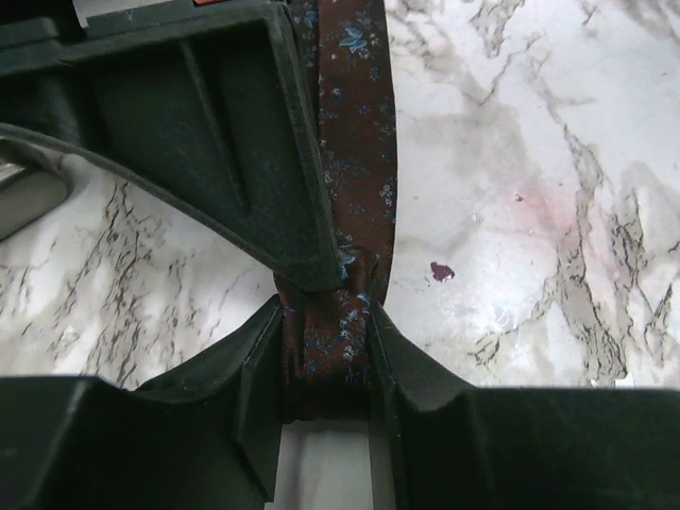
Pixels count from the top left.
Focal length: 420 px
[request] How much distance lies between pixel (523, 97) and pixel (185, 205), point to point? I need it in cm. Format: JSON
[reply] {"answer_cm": 16.7}
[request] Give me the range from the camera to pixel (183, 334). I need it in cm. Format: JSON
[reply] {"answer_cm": 15.0}
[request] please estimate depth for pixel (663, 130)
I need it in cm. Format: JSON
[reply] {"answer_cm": 19.4}
